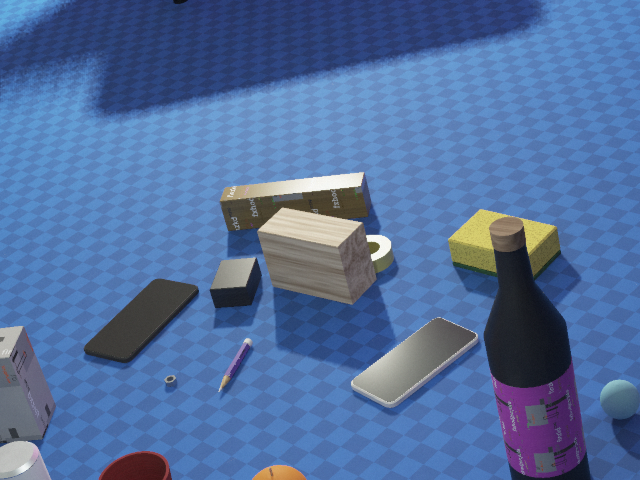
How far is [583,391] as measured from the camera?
153.4 centimetres

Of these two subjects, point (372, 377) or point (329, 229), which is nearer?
point (372, 377)

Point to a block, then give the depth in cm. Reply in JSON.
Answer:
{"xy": [317, 255], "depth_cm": 174.2}

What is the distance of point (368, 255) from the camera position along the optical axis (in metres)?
1.767

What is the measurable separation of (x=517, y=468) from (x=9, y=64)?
1523mm

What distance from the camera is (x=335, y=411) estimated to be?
62.83 inches

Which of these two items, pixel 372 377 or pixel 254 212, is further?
pixel 254 212

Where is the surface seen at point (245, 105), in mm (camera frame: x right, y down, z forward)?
(-115, -208, 2270)

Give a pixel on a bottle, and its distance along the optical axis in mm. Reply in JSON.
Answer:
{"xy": [532, 369], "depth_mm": 1312}

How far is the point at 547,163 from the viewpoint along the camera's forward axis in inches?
76.04

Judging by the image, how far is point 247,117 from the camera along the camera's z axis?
2234 mm

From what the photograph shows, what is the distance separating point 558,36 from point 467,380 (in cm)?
81.8

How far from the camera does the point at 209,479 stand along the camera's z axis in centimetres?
154.7

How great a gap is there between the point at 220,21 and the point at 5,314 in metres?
0.847

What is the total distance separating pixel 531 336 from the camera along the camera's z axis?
4.268ft

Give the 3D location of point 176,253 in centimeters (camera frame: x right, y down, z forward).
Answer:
(-19.1, 1.8, 194.5)

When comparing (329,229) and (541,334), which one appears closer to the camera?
(541,334)

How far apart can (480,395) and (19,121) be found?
112.8 cm

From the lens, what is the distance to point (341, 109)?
2.188 m
